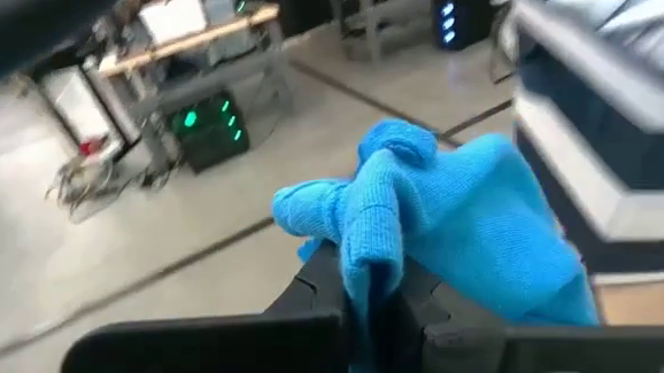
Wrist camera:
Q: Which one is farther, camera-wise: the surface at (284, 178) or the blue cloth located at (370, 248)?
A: The surface at (284, 178).
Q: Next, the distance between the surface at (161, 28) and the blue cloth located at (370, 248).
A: 2.95m.
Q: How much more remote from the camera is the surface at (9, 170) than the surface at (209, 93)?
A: 0.60m.
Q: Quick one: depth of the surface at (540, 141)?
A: 0.41m.
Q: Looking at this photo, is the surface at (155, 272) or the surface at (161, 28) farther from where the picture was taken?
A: The surface at (161, 28).
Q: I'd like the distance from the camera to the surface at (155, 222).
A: 2.39m.
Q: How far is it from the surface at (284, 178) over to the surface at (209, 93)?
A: 0.95m.
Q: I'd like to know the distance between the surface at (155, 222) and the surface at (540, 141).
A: 2.43m.
